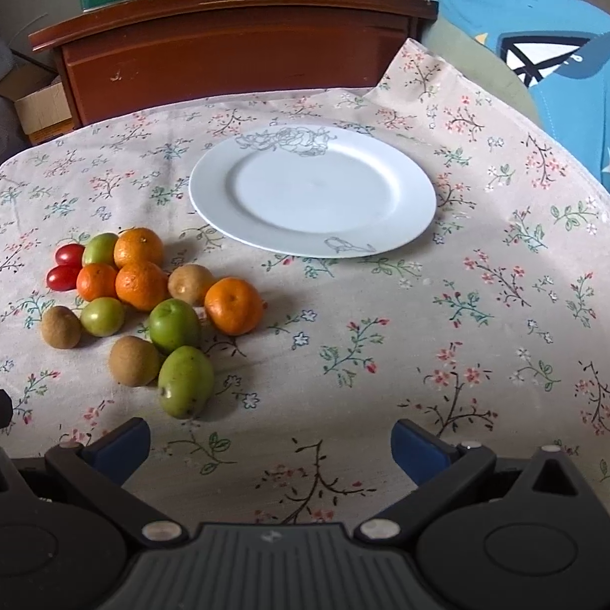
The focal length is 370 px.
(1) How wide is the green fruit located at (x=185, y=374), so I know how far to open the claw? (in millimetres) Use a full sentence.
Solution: For the green fruit located at (x=185, y=374), the width is 27 millimetres.
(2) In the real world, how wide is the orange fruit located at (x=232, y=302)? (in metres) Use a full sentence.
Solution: A gripper closing on the orange fruit located at (x=232, y=302) needs an opening of about 0.030 metres.
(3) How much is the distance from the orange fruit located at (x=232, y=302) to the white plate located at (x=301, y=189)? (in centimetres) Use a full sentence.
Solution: The distance separating the orange fruit located at (x=232, y=302) and the white plate located at (x=301, y=189) is roughly 14.6 centimetres.
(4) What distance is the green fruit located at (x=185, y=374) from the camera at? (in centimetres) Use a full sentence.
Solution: The green fruit located at (x=185, y=374) has a depth from the camera of 17.3 centimetres.
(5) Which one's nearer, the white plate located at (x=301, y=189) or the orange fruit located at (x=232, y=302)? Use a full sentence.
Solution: From the camera's viewpoint, the closer of the white plate located at (x=301, y=189) and the orange fruit located at (x=232, y=302) is the orange fruit.
